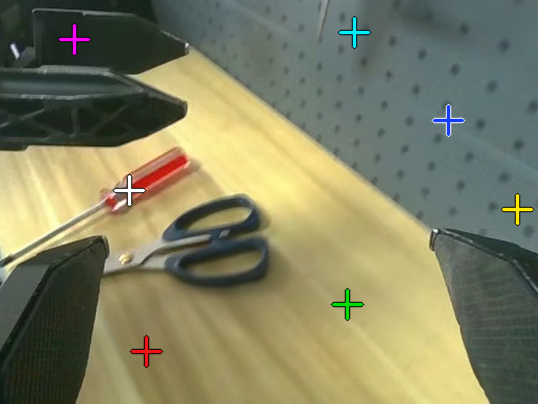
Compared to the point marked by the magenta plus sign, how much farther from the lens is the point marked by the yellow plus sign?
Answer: 7cm
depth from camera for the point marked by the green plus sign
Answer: 29cm
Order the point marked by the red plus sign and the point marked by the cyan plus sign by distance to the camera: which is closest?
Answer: the point marked by the red plus sign
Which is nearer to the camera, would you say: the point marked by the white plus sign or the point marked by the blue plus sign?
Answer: the point marked by the blue plus sign
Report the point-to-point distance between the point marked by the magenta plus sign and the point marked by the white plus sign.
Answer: 18cm
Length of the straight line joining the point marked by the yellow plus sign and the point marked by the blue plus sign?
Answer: 7cm
